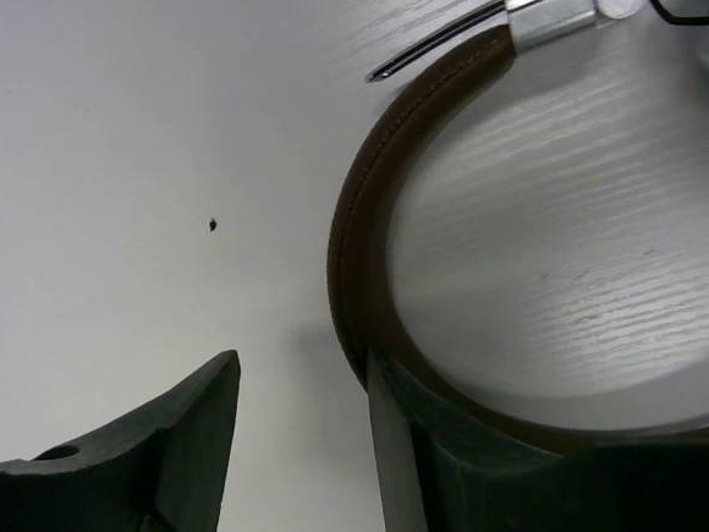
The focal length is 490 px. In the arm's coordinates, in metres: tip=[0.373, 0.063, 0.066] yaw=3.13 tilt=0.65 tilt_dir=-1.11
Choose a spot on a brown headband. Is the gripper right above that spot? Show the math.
Brown headband: at (368, 323)
Spot straight below the gripper: (340, 317)
Error right in the picture ≈ 0.015 m
Error up in the picture ≈ 0.006 m
Picture right, in the arm's axes = (cos(yaw), sin(yaw)) = (cos(3.13), sin(3.13)) = (-1.000, 0.012)
Picture up, in the arm's axes = (-sin(yaw), cos(yaw)) = (-0.012, -1.000)
Move = error right × picture right + error up × picture up = 0.015 × (-1.000, 0.012) + 0.006 × (-0.012, -1.000) = (-0.015, -0.006) m
New position = tip + move = (0.373, 0.063) + (-0.015, -0.006) = (0.358, 0.057) m
Length of the move = √((-0.015)² + (-0.006)²) = 0.016 m
Lined up (within 0.02 m)? 0.016 < 0.02, so yes
